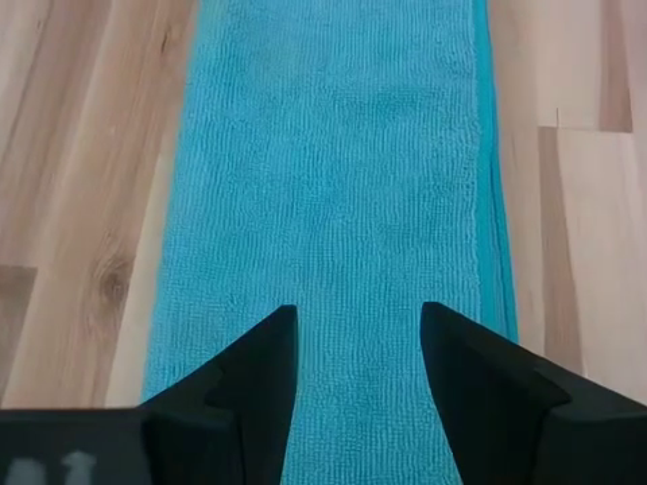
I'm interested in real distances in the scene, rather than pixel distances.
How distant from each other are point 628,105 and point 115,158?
0.246m

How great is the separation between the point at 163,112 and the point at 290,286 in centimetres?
10.8

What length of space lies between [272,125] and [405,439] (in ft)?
0.491

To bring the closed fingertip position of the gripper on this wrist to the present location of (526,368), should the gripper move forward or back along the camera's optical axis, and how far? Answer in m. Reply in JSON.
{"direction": "back", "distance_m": 0.039}

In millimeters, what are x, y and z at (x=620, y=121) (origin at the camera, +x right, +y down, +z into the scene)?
(140, -57, 206)

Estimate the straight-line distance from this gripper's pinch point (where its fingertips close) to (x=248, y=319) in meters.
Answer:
0.085

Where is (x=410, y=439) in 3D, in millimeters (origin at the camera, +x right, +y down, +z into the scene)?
(34, 77, 169)

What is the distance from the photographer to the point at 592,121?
0.677 feet

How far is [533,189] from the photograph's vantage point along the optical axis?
19.8 cm

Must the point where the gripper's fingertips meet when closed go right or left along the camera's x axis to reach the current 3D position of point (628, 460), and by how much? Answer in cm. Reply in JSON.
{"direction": "right", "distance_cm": 2.3}

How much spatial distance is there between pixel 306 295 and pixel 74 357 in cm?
10.2

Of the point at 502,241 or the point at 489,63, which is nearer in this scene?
the point at 502,241

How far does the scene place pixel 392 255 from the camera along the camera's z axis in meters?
0.190

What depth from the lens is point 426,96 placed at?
21.2 cm

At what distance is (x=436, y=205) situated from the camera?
19.6cm

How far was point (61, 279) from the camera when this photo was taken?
0.191m

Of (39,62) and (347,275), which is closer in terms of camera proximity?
(347,275)

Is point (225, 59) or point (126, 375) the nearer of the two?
point (126, 375)

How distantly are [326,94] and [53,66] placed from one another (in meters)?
0.143

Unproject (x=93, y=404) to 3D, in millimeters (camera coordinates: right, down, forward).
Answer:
(-95, 67, 176)

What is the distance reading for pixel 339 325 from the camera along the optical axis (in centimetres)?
18.2

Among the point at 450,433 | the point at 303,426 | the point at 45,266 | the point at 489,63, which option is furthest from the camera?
the point at 489,63

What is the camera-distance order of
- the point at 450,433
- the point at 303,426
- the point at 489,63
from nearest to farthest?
the point at 450,433 → the point at 303,426 → the point at 489,63

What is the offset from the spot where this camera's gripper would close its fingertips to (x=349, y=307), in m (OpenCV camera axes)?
(0.003, 0.007, 0.075)

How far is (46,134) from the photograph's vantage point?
212 mm

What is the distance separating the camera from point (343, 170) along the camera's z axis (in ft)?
0.662
